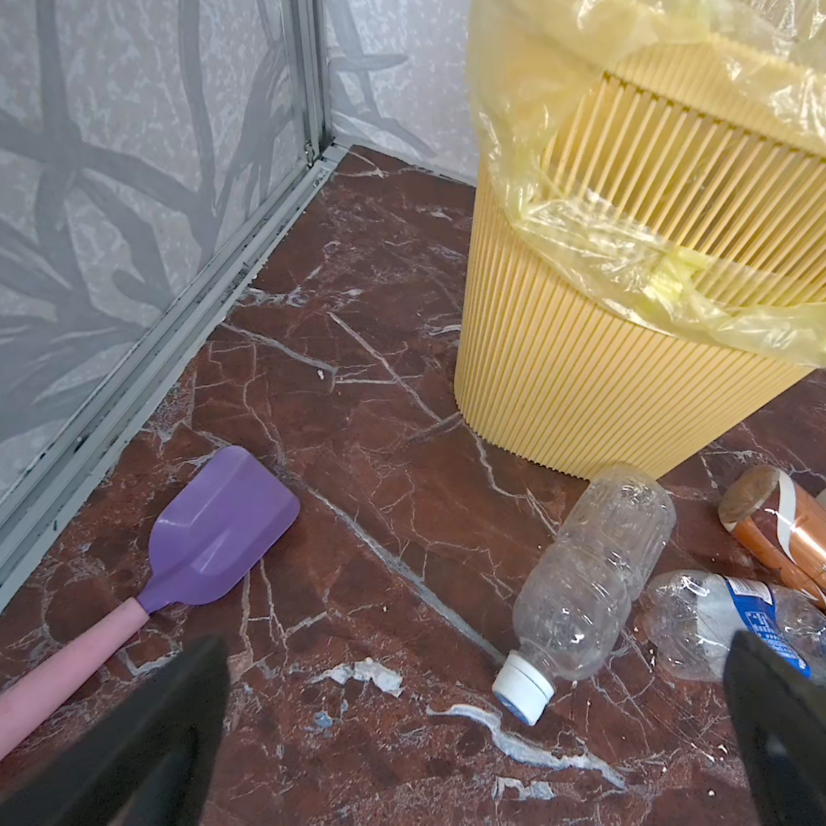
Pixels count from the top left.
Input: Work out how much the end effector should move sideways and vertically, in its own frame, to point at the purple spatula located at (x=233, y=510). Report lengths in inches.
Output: 6.1 inches left / 5.0 inches down
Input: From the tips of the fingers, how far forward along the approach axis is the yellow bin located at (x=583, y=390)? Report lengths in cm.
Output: 20.7 centimetres
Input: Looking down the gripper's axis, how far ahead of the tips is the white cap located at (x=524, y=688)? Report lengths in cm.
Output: 11.6 centimetres
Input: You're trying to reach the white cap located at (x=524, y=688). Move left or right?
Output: right
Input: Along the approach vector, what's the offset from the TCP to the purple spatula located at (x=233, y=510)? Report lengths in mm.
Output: 195 millimetres
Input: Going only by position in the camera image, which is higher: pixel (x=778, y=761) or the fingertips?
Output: the fingertips
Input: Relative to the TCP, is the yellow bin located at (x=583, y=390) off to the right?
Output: yes
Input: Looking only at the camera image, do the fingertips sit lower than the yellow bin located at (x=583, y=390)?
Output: yes
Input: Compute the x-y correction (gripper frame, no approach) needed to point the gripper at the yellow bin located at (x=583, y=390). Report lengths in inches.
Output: 2.7 inches right / 2.1 inches down
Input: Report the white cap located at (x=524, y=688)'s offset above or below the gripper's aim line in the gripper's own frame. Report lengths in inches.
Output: 7.2 inches down
